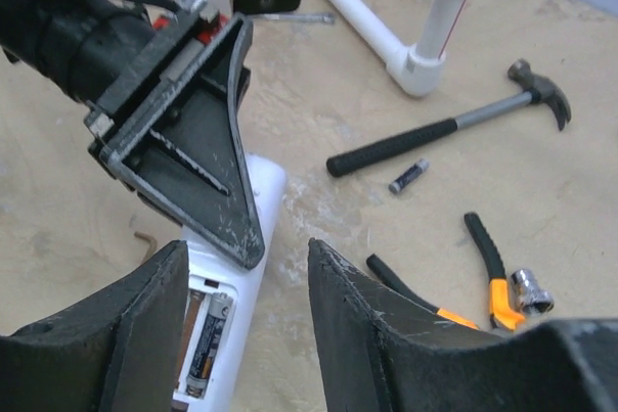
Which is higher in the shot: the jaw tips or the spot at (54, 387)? The jaw tips.
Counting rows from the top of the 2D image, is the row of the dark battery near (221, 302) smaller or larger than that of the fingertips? Larger.
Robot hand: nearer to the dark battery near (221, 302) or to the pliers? The dark battery.
